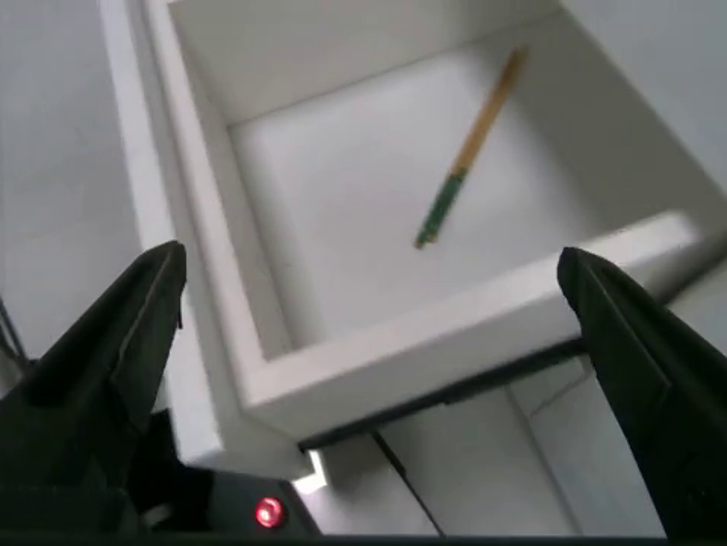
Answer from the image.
Prompt: Find the real distance, not the image one, between the drawer at column 205, row 226 and the surface at column 374, row 375. Give it in cm.
Response: ~13cm.

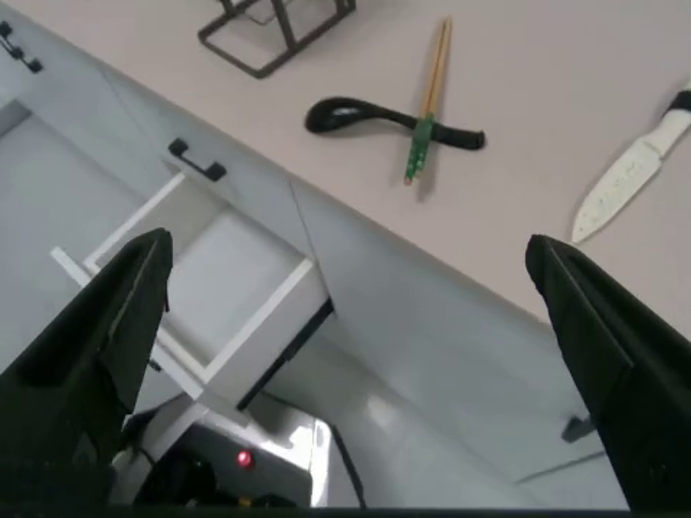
Prompt: Find the real distance, not the image one, between the surface at column 26, row 117 and the spoon at column 363, row 115. Give it in cm.
Response: ~179cm.

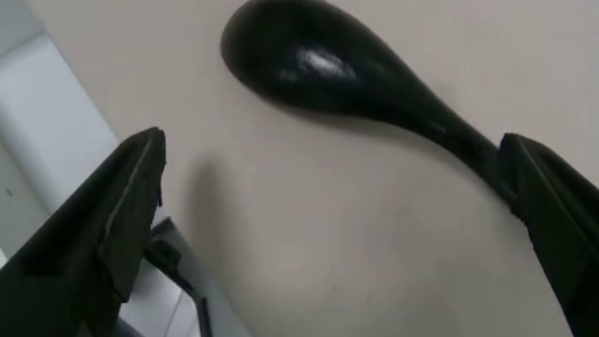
Prompt: Find the real distance, not the image one, between the surface at column 560, row 234 and the spoon at column 325, row 65. Give it in cm.
Response: ~9cm.

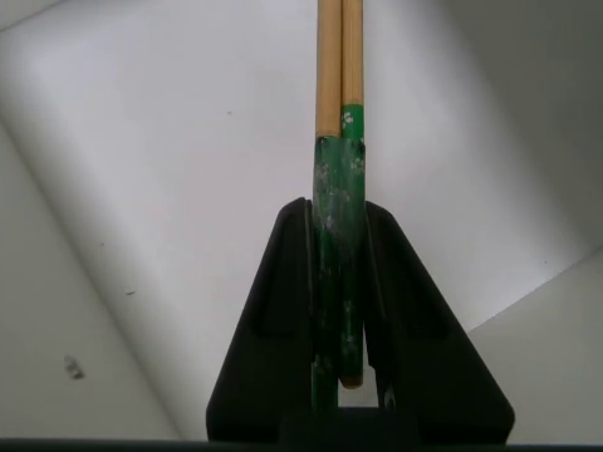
Prompt: Find the real distance, not the image one, between the chopsticks at column 341, row 126 and the surface at column 42, row 413. Give it in cm.
Response: ~14cm.

